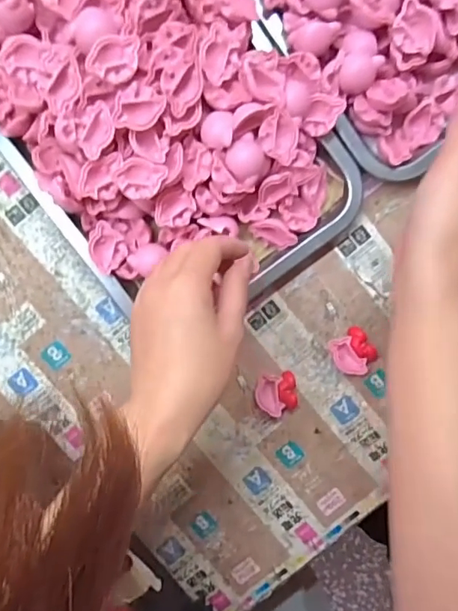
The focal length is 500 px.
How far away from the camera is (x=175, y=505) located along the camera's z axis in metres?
0.422

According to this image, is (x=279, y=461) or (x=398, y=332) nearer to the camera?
(x=398, y=332)

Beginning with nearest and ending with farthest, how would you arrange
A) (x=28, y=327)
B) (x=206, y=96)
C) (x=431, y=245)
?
(x=431, y=245) < (x=206, y=96) < (x=28, y=327)

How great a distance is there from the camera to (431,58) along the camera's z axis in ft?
1.258

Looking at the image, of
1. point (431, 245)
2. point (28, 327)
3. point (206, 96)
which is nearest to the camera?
point (431, 245)

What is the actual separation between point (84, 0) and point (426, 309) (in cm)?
29.5

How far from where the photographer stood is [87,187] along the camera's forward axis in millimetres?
350

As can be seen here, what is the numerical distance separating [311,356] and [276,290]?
0.062 m

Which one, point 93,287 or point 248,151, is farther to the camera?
point 93,287

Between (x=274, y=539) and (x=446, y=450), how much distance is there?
22.2cm

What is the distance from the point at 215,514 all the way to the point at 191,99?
1.081 feet

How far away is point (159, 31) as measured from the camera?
344 mm

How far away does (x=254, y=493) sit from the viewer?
1.394 ft

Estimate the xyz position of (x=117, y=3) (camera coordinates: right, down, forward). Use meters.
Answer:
(-0.075, -0.204, 0.343)

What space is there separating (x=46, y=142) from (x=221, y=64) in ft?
0.434

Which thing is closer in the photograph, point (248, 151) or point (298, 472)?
point (248, 151)

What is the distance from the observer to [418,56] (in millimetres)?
367

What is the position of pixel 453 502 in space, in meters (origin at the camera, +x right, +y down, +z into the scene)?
(0.115, 0.102, 0.258)

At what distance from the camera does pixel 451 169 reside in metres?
0.265

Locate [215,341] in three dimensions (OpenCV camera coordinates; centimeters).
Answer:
(-0.8, 2.0, 27.4)

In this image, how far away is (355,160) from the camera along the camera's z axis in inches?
15.47

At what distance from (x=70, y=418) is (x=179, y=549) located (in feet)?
0.485

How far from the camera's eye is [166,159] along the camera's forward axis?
1.176ft
